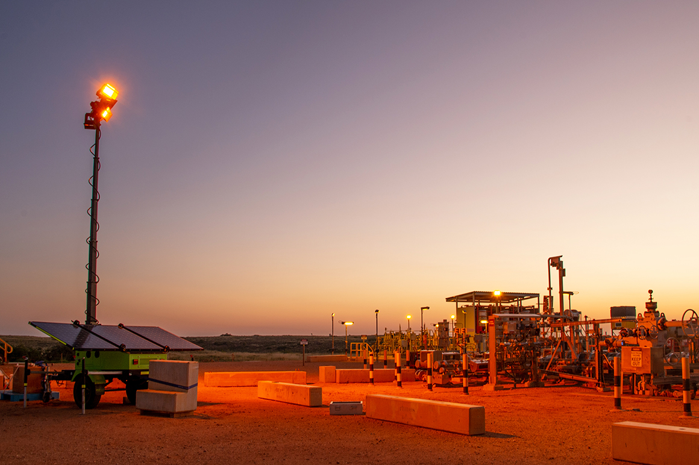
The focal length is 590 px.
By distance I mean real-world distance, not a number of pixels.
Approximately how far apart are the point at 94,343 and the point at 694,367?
18422 mm

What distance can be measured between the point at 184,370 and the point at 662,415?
1111 centimetres

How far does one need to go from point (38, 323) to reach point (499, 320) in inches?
627

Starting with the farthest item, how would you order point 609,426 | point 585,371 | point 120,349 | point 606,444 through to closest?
point 585,371
point 120,349
point 609,426
point 606,444

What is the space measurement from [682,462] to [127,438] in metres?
9.01

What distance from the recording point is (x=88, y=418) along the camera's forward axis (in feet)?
42.9

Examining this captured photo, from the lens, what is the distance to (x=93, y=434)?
433 inches

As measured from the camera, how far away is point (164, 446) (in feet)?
32.6

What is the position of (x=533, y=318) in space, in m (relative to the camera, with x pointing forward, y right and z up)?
(23.09, 7.26, -3.39)

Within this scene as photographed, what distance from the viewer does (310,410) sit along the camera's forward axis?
48.7 ft

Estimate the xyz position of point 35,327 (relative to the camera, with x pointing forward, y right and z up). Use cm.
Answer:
(1461, -783, -237)

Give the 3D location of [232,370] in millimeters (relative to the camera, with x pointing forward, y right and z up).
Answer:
(34281, -6863, -8063)

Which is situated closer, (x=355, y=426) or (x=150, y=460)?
(x=150, y=460)

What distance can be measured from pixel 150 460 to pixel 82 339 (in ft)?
22.7

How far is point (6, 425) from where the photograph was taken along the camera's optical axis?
39.9 feet

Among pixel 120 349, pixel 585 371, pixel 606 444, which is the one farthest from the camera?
pixel 585 371

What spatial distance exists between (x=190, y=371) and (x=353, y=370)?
41.7 feet

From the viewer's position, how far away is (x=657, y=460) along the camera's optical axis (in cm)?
838

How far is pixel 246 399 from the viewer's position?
58.6ft

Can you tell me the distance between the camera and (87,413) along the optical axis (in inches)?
547

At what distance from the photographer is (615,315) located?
89.8 feet

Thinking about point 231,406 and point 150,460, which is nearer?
point 150,460

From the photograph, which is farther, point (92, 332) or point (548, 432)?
point (92, 332)
